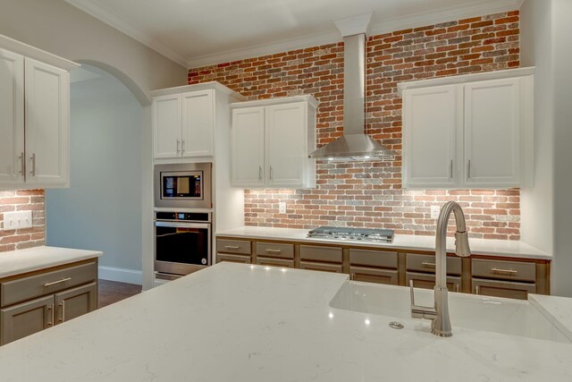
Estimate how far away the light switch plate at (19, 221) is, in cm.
262.9
